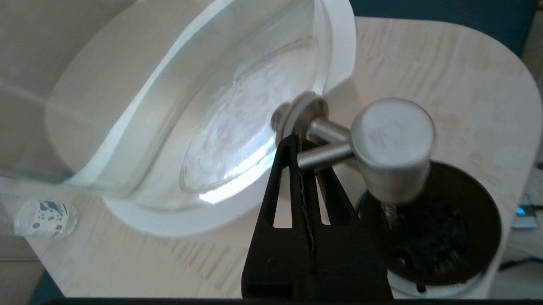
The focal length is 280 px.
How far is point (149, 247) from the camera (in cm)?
46.6
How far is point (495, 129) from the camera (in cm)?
31.2
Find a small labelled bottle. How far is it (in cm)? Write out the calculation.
Location: (32, 217)
Edge pixels: (36, 236), (39, 200)
Apparent size = √((39 − 36)² + (236 − 200)²) = 36 px
True size ≈ 6.5 cm
Depth = focal length × true size / apparent size = 280 × 6.5 / 36 = 50.6 cm
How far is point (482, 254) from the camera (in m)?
0.153
